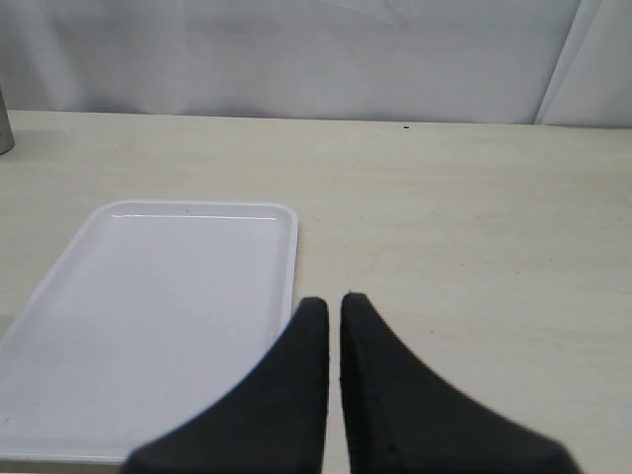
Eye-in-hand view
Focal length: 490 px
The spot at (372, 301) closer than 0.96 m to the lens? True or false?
true
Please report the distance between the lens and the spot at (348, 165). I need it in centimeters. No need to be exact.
around 60 cm
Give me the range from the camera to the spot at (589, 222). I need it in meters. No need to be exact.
around 0.50 m
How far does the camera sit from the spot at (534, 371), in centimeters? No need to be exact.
around 34 cm
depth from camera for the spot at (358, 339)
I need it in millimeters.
around 91 mm
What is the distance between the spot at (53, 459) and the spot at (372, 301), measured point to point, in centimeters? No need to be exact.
around 24 cm
